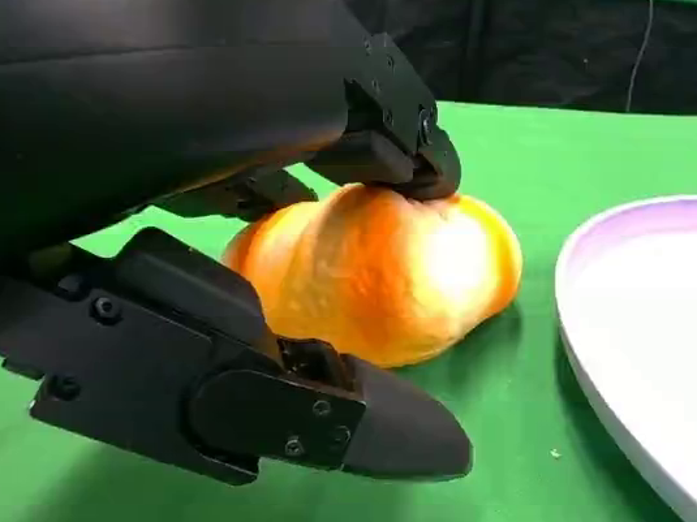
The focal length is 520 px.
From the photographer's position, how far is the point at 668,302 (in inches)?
7.59

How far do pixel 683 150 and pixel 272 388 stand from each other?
15.35 inches

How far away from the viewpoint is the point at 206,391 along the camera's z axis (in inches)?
3.10

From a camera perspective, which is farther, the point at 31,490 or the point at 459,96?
the point at 459,96

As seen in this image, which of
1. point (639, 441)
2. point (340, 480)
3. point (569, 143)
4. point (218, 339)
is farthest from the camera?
point (569, 143)

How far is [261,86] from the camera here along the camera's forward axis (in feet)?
0.238

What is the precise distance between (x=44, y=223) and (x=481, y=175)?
0.961 feet

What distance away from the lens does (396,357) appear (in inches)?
5.56

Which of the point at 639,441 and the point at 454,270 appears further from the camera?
the point at 454,270

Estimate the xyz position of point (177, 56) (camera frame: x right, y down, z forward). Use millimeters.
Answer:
(-21, -25, 63)

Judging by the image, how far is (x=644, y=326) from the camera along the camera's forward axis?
0.181 metres

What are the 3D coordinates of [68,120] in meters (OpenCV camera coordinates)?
(-0.031, -0.015, 0.057)

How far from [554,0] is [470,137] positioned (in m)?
0.466

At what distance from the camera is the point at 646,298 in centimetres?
19.5

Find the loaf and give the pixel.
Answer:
[383, 277]

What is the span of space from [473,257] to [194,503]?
0.102 metres

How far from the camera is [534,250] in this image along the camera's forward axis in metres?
0.241

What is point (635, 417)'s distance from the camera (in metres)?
0.145
